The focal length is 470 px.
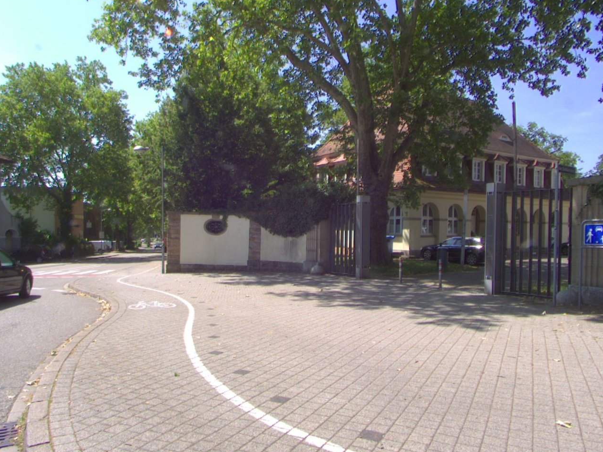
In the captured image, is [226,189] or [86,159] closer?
[226,189]

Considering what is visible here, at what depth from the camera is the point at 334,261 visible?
19085 mm

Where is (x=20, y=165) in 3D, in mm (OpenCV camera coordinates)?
(-26770, -5530, 43087)

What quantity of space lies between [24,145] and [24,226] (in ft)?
23.3

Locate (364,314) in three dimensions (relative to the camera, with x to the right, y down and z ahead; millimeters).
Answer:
(1262, 1730, 9484)

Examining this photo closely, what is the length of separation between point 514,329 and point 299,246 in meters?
12.7

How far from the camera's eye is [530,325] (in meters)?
8.39

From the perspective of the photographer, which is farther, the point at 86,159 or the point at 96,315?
the point at 86,159

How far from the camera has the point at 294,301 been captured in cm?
1143

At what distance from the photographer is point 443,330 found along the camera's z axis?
7799mm

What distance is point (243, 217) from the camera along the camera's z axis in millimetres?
21742

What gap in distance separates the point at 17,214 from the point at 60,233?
4.31m

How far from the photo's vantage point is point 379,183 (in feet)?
68.9

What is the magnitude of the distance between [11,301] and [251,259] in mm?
11217

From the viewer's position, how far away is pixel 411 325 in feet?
27.1

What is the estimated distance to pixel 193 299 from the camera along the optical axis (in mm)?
11558

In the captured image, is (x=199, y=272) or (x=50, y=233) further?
(x=50, y=233)

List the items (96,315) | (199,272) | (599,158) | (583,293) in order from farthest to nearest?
(599,158) > (199,272) > (583,293) > (96,315)

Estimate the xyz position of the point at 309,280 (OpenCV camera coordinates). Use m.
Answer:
(0.30, 1.91, 17.14)

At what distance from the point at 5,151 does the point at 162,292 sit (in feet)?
135

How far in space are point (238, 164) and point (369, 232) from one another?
837 centimetres

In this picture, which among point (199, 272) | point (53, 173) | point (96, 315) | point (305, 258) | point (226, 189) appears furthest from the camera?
point (53, 173)

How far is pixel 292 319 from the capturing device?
28.5 ft
